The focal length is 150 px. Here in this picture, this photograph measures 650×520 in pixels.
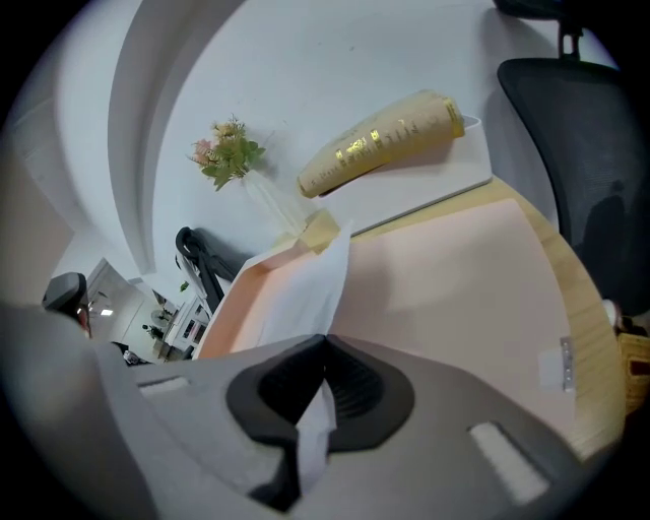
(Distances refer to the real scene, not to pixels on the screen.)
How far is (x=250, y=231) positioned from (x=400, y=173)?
0.59m

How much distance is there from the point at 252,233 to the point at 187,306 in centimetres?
118.8

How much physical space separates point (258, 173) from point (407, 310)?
0.42 meters

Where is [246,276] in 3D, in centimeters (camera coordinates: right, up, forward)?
(-19.4, -4.4, 35.0)

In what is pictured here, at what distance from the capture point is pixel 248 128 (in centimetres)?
30.9

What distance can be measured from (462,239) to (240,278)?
413 mm

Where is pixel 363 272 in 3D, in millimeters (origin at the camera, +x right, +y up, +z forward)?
(50, -19, 200)

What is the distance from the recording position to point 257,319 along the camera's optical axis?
11.33 inches

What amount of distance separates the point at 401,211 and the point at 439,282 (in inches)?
4.85

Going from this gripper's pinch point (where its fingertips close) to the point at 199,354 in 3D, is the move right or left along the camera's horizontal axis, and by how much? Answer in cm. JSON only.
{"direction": "left", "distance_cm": 24.9}

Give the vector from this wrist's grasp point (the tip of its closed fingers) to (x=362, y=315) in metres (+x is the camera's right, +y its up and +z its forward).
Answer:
(0.047, -0.010, 0.055)

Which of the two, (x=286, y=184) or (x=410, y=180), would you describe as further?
(x=286, y=184)

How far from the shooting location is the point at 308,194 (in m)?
0.23

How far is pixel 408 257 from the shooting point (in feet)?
0.55

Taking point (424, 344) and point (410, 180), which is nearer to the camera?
point (424, 344)

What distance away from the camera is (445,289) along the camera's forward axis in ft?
0.40

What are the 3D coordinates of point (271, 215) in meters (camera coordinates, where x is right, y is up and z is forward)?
(-0.144, 0.115, 0.390)

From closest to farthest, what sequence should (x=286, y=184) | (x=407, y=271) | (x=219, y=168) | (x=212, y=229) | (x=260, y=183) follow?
1. (x=407, y=271)
2. (x=219, y=168)
3. (x=260, y=183)
4. (x=286, y=184)
5. (x=212, y=229)

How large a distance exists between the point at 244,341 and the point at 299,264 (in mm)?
193

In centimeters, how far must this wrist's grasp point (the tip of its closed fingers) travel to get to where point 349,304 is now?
8.3

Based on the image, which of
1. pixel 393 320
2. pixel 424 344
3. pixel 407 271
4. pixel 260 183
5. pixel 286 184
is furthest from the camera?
pixel 286 184

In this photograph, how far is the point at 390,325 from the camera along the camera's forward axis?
135 millimetres

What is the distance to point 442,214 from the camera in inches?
6.66

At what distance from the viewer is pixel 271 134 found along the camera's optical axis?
0.32m

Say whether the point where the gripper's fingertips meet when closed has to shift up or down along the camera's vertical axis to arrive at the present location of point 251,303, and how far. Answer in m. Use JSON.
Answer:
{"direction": "down", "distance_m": 0.054}

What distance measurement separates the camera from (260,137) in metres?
0.33
